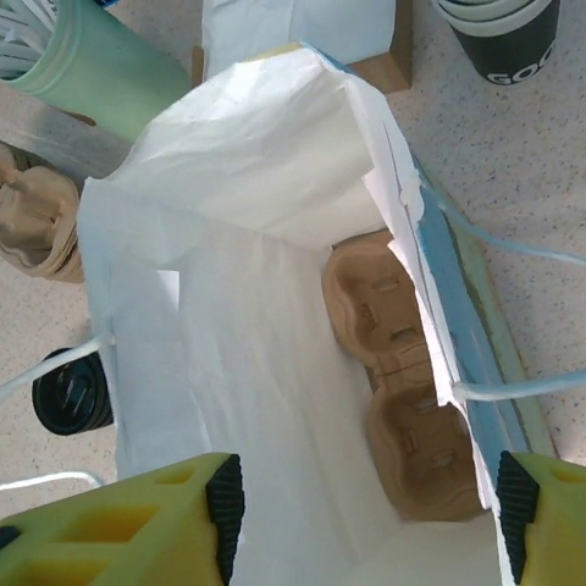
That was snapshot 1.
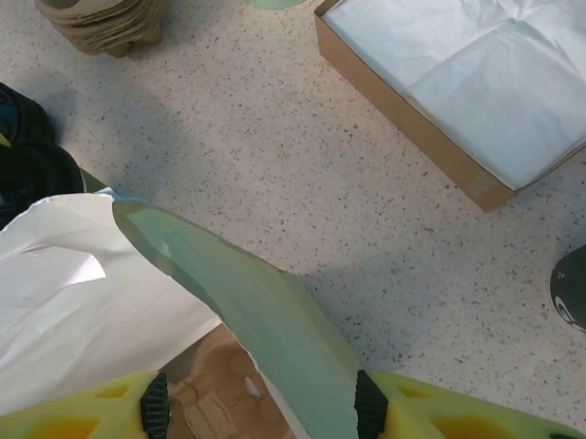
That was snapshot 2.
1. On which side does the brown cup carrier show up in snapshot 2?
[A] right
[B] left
[B] left
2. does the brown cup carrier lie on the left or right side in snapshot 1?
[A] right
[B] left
[A] right
